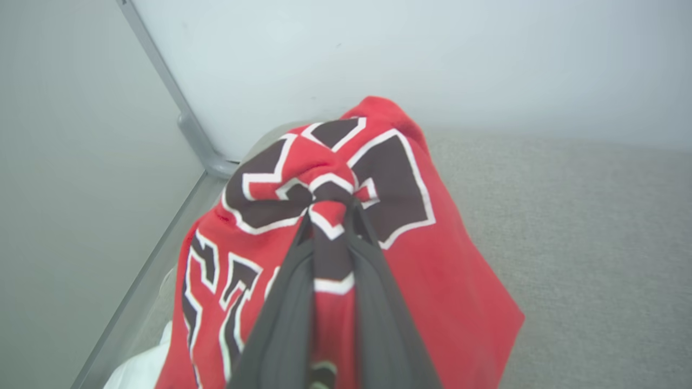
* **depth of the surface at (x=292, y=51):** 50.7 centimeters.
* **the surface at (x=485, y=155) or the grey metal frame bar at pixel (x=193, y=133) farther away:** The grey metal frame bar at pixel (x=193, y=133).
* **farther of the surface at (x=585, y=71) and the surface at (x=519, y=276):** The surface at (x=585, y=71).
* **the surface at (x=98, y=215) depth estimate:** 47.3 centimeters.
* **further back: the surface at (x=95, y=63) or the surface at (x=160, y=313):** The surface at (x=95, y=63).
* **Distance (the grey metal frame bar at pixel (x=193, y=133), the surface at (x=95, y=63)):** 25.2 centimeters.
